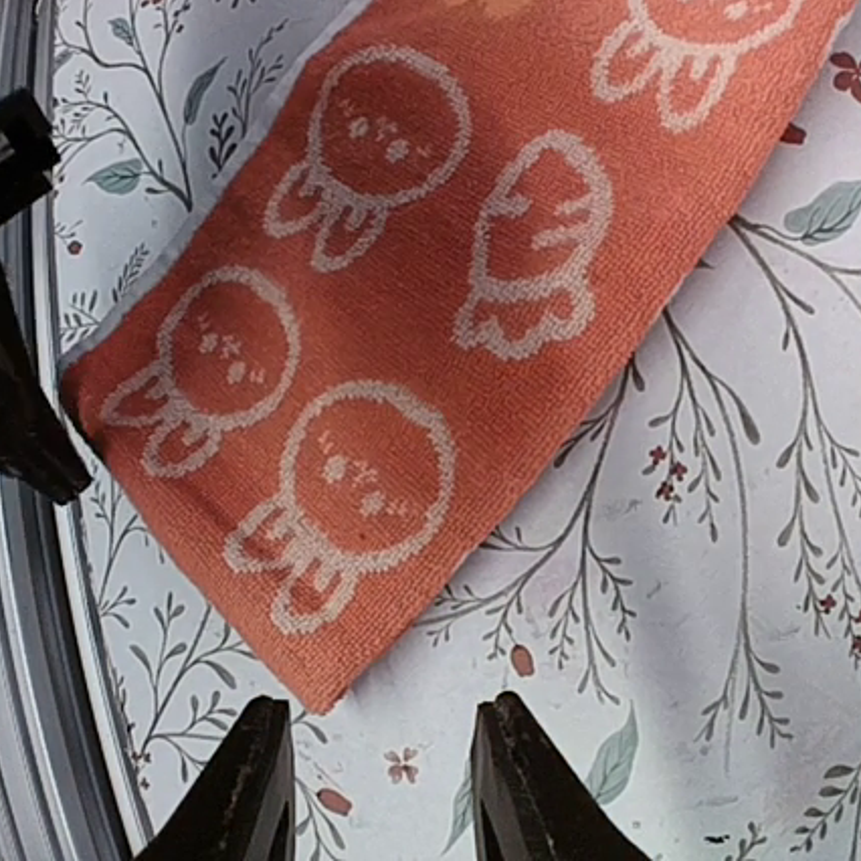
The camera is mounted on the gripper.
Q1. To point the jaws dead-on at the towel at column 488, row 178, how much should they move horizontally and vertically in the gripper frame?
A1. right 2.8 cm / up 6.0 cm

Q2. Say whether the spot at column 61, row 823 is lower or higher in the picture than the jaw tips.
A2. lower

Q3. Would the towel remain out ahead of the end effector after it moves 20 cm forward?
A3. no

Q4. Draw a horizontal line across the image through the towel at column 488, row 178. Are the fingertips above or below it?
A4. below

